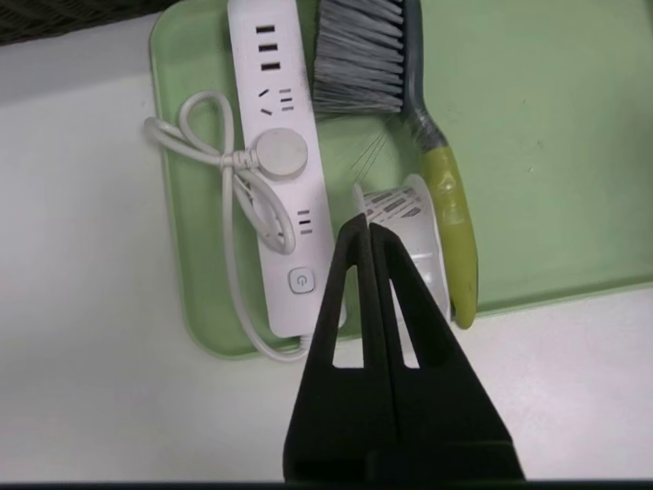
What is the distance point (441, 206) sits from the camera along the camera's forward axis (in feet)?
0.914

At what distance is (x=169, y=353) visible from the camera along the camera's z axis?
30.5 centimetres

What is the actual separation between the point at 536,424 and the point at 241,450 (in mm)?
200

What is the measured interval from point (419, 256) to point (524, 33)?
23.5 cm

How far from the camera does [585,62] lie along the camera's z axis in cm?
32.7

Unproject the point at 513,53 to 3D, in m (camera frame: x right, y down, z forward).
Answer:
(0.142, -0.145, 0.330)

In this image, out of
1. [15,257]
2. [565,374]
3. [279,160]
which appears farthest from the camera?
[15,257]

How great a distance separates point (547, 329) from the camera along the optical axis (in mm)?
300

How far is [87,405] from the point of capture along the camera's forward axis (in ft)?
0.987

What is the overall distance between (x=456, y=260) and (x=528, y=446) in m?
0.138

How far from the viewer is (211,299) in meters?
0.307

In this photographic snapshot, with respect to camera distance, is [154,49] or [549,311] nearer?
[549,311]

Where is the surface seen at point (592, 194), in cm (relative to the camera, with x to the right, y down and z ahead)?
(19.1, -3.6, 31.2)

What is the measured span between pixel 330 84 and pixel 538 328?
216 mm

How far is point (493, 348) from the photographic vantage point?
0.299 meters

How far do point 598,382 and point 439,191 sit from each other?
0.564ft

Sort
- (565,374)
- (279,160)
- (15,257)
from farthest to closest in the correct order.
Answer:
(15,257) → (565,374) → (279,160)

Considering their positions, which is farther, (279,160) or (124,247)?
(124,247)

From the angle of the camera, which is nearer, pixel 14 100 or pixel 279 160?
pixel 279 160

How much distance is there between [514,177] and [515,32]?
0.116 meters

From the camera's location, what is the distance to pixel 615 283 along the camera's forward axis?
0.992 feet

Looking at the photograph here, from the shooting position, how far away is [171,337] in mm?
306

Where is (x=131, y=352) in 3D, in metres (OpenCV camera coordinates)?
(-0.136, 0.075, 0.305)
